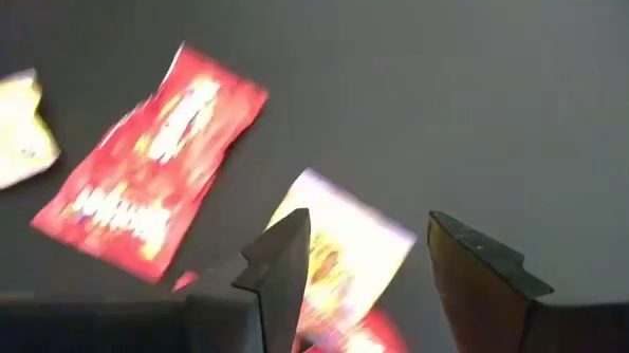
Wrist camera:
If a waterline drawn on the image rose steadily from its bottom edge, which of the red packet at pixel 121,210 or the yellow packet at pixel 29,150 would it reach last?
=> the yellow packet
Suppose a half-photo thumbnail must include the red packet at pixel 121,210. Which half, left or right, should it show?
=> left
